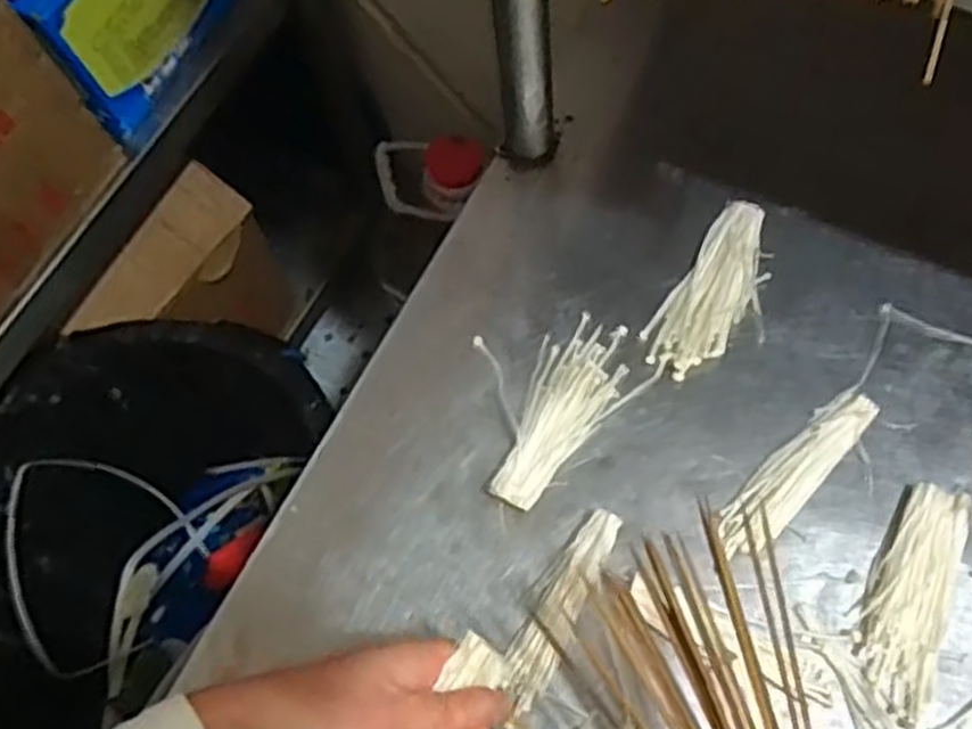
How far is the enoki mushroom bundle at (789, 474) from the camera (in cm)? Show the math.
Opposite edges: (863, 393), (725, 552)
Real size ≈ 14.2 cm
Size in the image = √((863 - 725)² + (552 - 393)²) = 211 px
Focal length ≈ 910 px
Depth = focal length × real size / size in the image = 910 × 14.2 / 211 = 61.2 cm
